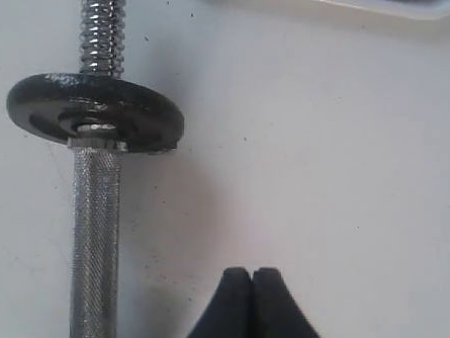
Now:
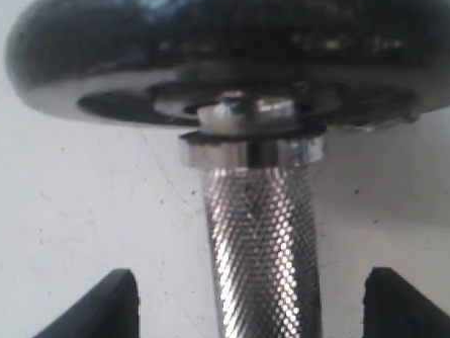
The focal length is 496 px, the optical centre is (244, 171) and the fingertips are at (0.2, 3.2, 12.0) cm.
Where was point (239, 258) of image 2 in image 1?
[85, 190]
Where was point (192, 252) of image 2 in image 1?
[67, 214]
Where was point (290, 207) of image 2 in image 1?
[108, 168]
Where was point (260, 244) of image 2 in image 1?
[95, 183]
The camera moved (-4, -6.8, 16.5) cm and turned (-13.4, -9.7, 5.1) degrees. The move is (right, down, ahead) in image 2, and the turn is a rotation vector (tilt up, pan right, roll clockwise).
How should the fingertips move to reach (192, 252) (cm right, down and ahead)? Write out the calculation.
Match in image 1: (67, 214)
Lens distortion: small
With the camera's turn undone = (67, 214) rotated by (13.4, 9.7, -5.1) degrees = (156, 109)
Shift in y = 109 − 252 = -143 px
Pixels from centre = 109 − 171 = -62 px
Depth = (focal length × move down − pixels from centre × move ahead) ÷ shift = (496 × (-6.8) − (-62) × 16.5) ÷ (-143) = (-3372.8 − (-1023)) ÷ (-143) = -2349.8 ÷ (-143) = 16.4 cm
Right of the camera = (x − centre x) × depth ÷ focal length = (192 − 244) × 16.4 ÷ 496 = -1.7 cm
Down from the camera = (y − centre y) × depth ÷ focal length = (252 − 171) × 16.4 ÷ 496 = 2.7 cm
From the fingertips = (right, down, depth) − fingertips = (-1.7, 2.7, 16.4) − (0.2, 3.2, 12.0) = (-1.9, -0.5, 4.4) cm
Would the fingertips close on that exact spot? no
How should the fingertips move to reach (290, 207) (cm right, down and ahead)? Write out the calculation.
Match in image 1: (108, 168)
Lens distortion: small
With the camera's turn undone = (108, 168) rotated by (13.4, 9.7, -5.1) degrees = (188, 60)
Shift in y = 60 − 207 = -147 px
Pixels from centre = 60 − 171 = -111 px
Depth = (focal length × move down − pixels from centre × move ahead) ÷ shift = (496 × (-6.8) − (-111) × 16.5) ÷ (-147) = (-3372.8 − (-1831.5)) ÷ (-147) = -1541.3 ÷ (-147) = 10.5 cm
Right of the camera = (x − centre x) × depth ÷ focal length = (290 − 244) × 10.5 ÷ 496 = 1.0 cm
Down from the camera = (y − centre y) × depth ÷ focal length = (207 − 171) × 10.5 ÷ 496 = 0.8 cm
From the fingertips = (right, down, depth) − fingertips = (1.0, 0.8, 10.5) − (0.2, 3.2, 12.0) = (0.8, -2.4, -1.5) cm
Would the fingertips close on that exact spot? no
